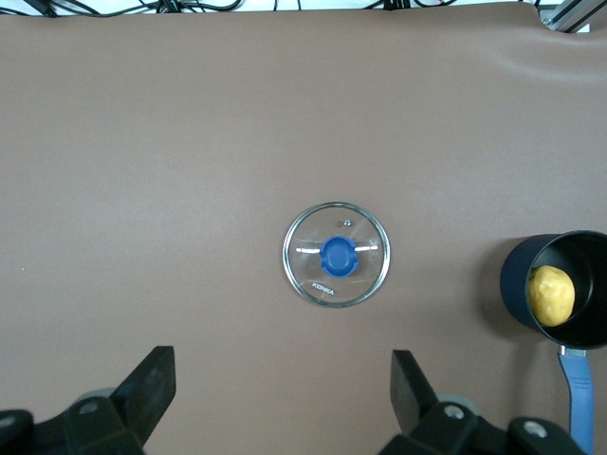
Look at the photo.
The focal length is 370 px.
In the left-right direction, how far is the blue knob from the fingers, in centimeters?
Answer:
Roughly 5.7 cm to the right.
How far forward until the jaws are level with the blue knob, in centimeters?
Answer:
39.0 cm or so.
